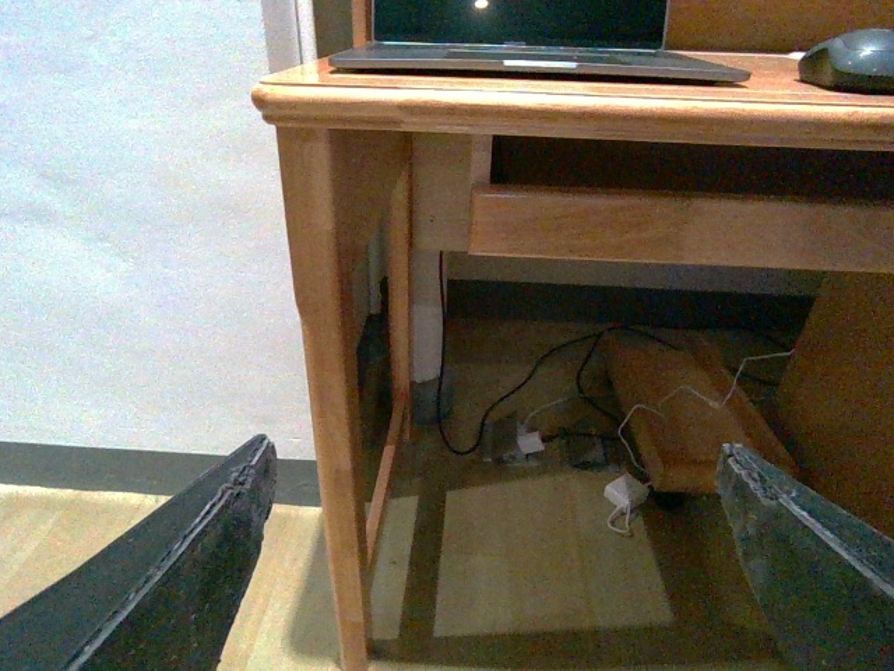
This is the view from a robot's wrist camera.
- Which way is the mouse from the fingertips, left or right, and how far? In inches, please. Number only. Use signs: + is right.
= +10.4
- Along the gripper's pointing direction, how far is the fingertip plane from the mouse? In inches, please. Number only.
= 13.2
